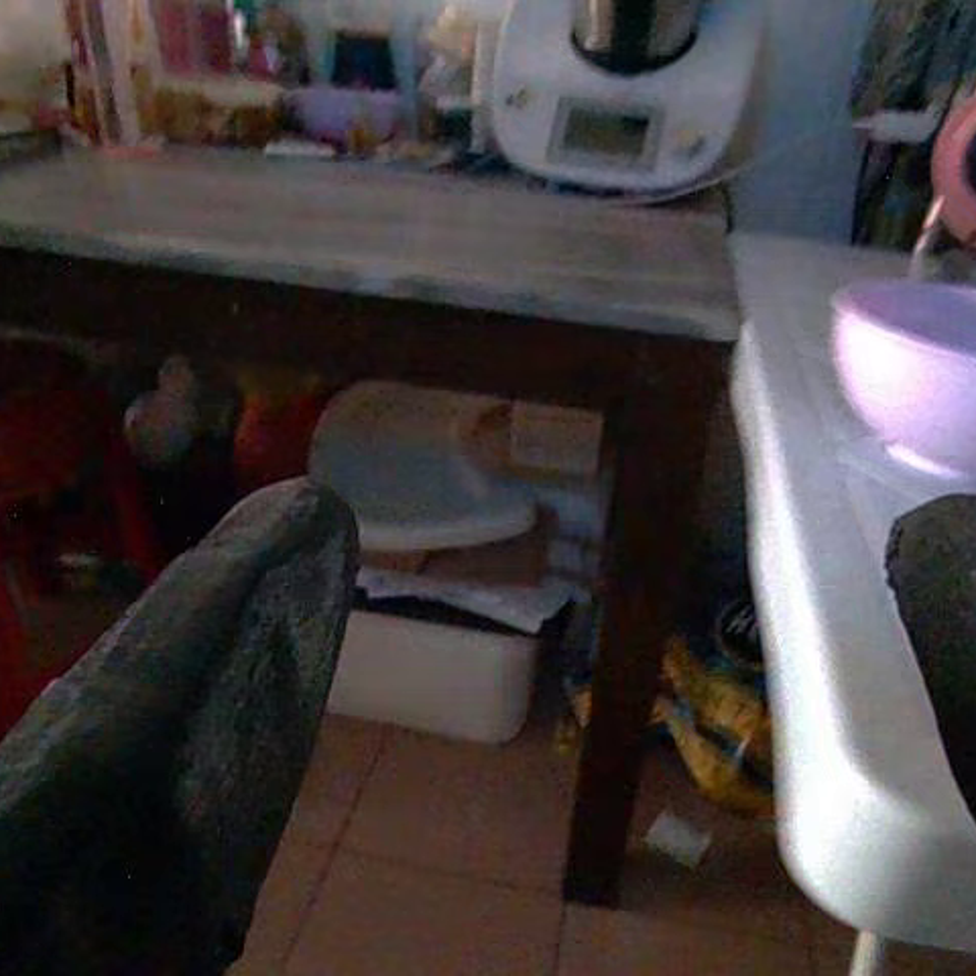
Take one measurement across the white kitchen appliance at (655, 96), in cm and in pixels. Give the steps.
Actual size ≈ 26.7 cm
Edges: (493, 96), (747, 96)
Size in the image = 747 - 493 = 254 px
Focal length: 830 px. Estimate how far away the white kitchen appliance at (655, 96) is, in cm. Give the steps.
Distance from the camera = focal length × actual size / size in the image = 830 × 26.7 / 254 = 87.2 cm
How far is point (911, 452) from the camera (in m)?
0.335
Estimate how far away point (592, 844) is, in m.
0.848
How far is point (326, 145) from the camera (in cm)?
92.4
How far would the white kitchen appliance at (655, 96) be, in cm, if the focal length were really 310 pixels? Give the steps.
Distance from the camera = focal length × actual size / size in the image = 310 × 26.7 / 254 = 32.6 cm
